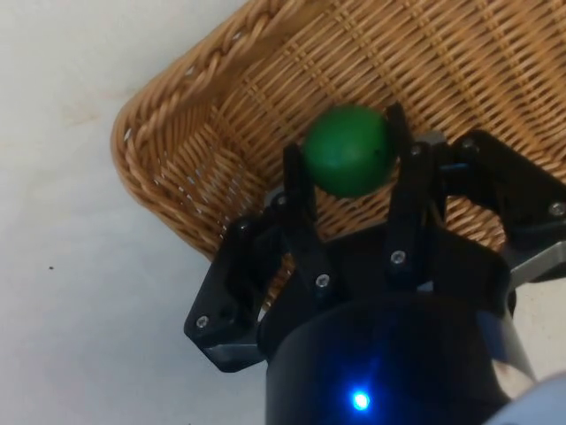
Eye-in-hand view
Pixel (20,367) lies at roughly 42 centimeters from the camera.
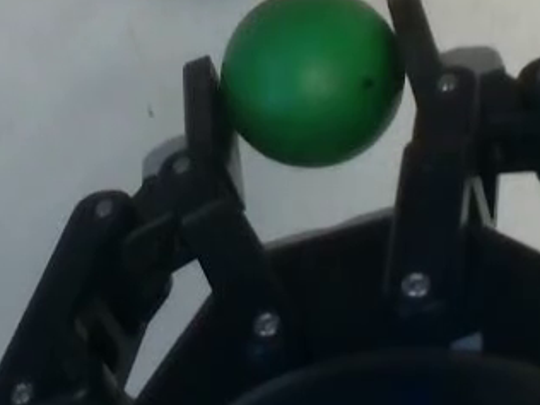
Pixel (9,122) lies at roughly 52 centimeters from the camera.
